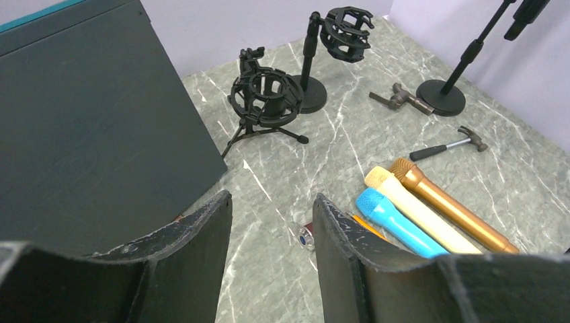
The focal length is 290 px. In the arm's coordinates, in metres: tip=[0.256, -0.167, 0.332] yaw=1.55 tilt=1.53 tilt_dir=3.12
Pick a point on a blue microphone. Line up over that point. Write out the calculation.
Blue microphone: pixel (374, 205)
Where the gripper would land: (263, 310)
Offset right in the image ≈ 0.167 m
Offset up in the image ≈ 0.148 m
Image right, in the arm's axes = (cos(yaw), sin(yaw)) = (cos(1.55), sin(1.55)) = (0.021, 1.000)
Image up, in the arm's axes = (-sin(yaw), cos(yaw)) = (-1.000, 0.021)
Move = offset right × image right + offset up × image up = 0.167 × (0.021, 1.000) + 0.148 × (-1.000, 0.021) = (-0.144, 0.170) m
Target = tip + move = (0.256, -0.167) + (-0.144, 0.170) = (0.112, 0.003) m
Length of the move = √((-0.144)² + 0.170²) = 0.223 m
Already lined up (within 0.02 m)? 0.223 ≥ 0.02, so no
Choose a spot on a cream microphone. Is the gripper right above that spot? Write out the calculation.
Cream microphone: pixel (380, 180)
Where the gripper would land: (263, 310)
Offset right in the image ≈ 0.184 m
Offset up in the image ≈ 0.194 m
Image right, in the arm's axes = (cos(yaw), sin(yaw)) = (cos(1.55), sin(1.55)) = (0.021, 1.000)
Image up, in the arm's axes = (-sin(yaw), cos(yaw)) = (-1.000, 0.021)
Move = offset right × image right + offset up × image up = 0.184 × (0.021, 1.000) + 0.194 × (-1.000, 0.021) = (-0.190, 0.188) m
Target = tip + move = (0.256, -0.167) + (-0.190, 0.188) = (0.066, 0.021) m
Length of the move = √((-0.190)² + 0.188²) = 0.267 m
Lined up (within 0.02 m)? 0.267 ≥ 0.02, so no
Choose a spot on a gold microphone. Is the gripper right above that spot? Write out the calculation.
Gold microphone: pixel (404, 169)
Where the gripper would land: (263, 310)
Offset right in the image ≈ 0.232 m
Offset up in the image ≈ 0.217 m
Image right, in the arm's axes = (cos(yaw), sin(yaw)) = (cos(1.55), sin(1.55)) = (0.021, 1.000)
Image up, in the arm's axes = (-sin(yaw), cos(yaw)) = (-1.000, 0.021)
Move = offset right × image right + offset up × image up = 0.232 × (0.021, 1.000) + 0.217 × (-1.000, 0.021) = (-0.212, 0.237) m
Target = tip + move = (0.256, -0.167) + (-0.212, 0.237) = (0.044, 0.070) m
Length of the move = √((-0.212)² + 0.237²) = 0.318 m
Lined up (within 0.02 m)? 0.318 ≥ 0.02, so no
